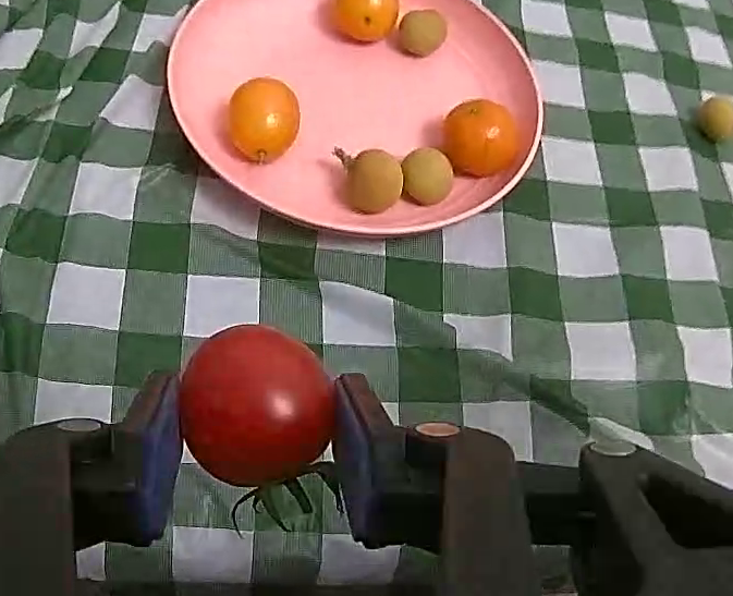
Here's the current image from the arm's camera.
Q: Give the depth of the point at (14, 125) relative to the camera. (Unit: inches)
A: 14.9 in.
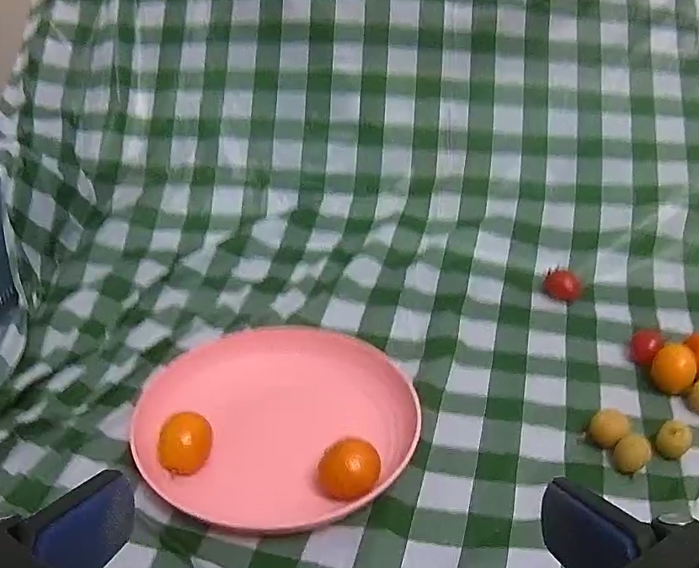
Q: Give the depth of the point at (629, 112) relative to the camera. (Unit: inches)
A: 25.0 in.
